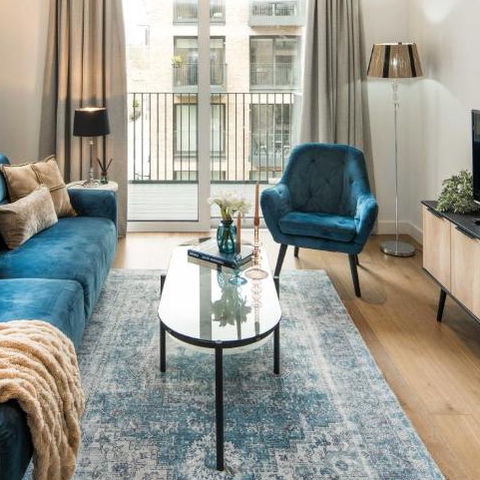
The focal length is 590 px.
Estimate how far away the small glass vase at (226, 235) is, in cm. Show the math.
Edges: (225, 219), (227, 254)
Real span ≈ 18.5 cm
Span in the image = √((227 − 225)² + (254 − 219)²) = 35 px
Distance = focal length × real span / span in the image = 590 × 18.5 / 35 = 311.9 cm
